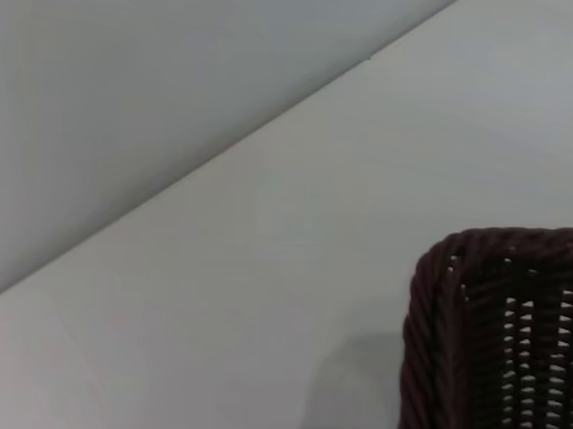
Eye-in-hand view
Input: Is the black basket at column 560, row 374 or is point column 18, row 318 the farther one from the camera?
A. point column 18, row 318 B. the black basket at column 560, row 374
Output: A. point column 18, row 318
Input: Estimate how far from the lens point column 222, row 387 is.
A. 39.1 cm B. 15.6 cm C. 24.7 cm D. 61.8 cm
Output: A. 39.1 cm
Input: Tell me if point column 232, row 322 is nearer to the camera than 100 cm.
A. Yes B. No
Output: A. Yes
